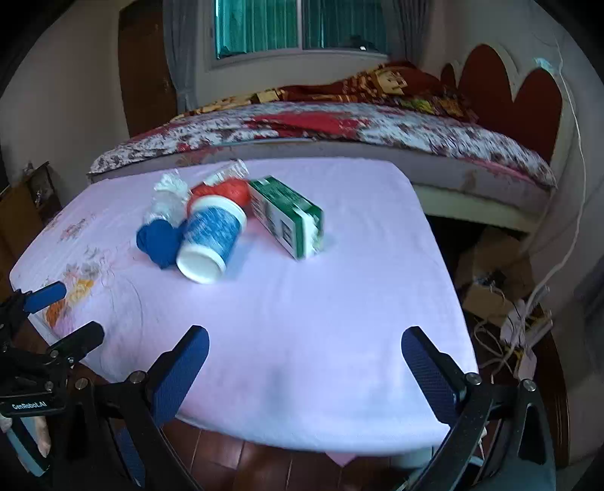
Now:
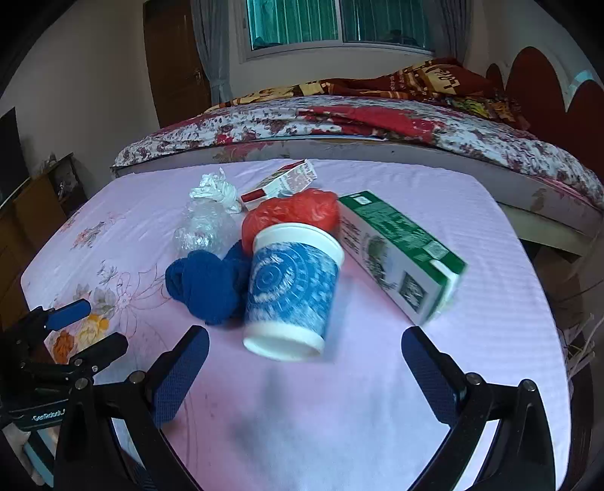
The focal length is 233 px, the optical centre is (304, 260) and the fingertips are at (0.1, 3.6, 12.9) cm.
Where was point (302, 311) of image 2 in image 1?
[208, 239]
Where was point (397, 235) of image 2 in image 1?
[277, 199]
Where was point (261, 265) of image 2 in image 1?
[191, 221]
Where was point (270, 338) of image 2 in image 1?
[188, 254]
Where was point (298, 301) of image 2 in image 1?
[206, 235]
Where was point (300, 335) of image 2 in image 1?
[206, 251]
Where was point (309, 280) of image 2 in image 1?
[215, 225]
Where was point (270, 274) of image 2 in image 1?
[194, 223]
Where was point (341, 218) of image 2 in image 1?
[251, 195]
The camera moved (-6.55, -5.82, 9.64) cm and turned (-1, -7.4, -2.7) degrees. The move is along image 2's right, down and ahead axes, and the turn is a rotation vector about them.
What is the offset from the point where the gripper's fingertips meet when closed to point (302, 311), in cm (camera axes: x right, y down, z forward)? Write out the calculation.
Same point in image 1: (208, 239)
Lens distortion: small
With the camera's turn undone = (208, 239) rotated by (1, 7.4, 2.7) degrees = (243, 232)
Shift in y = 232 - 311 = -79 px
Pixels from centre = 232 - 260 = -28 px
Depth = (focal length × move down - pixels from centre × move ahead) / shift = (233 × (-5.82) - (-28) × 9.64) / (-79) = (-1356.06 - (-269.92)) / (-79) = -1086.14 / (-79) = 13.7 cm
Right of the camera = (x - centre x) × depth / focal length = (302 - 304) × 13.7 / 233 = -0.1 cm
Down from the camera = (y - centre y) × depth / focal length = (311 - 260) × 13.7 / 233 = 3.0 cm
Offset = (right, down, depth) - fingertips = (-0.1, 3.0, 13.7) - (0.1, 3.6, 12.9) = (-0.2, -0.6, 0.8) cm
Between the fingers? maybe
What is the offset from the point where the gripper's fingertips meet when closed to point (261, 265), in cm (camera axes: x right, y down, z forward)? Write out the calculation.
Same point in image 1: (191, 221)
Lens distortion: too large to triangulate
Depth ≈ 15.7 cm
Right of the camera = (x - centre x) × depth / focal length = (261 - 304) × 15.7 / 233 = -2.9 cm
Down from the camera = (y - centre y) × depth / focal length = (265 - 260) × 15.7 / 233 = 0.3 cm
Offset = (right, down, depth) - fingertips = (-2.9, 0.3, 15.7) - (0.1, 3.6, 12.9) = (-3.0, -3.3, 2.8) cm
Between the fingers? no
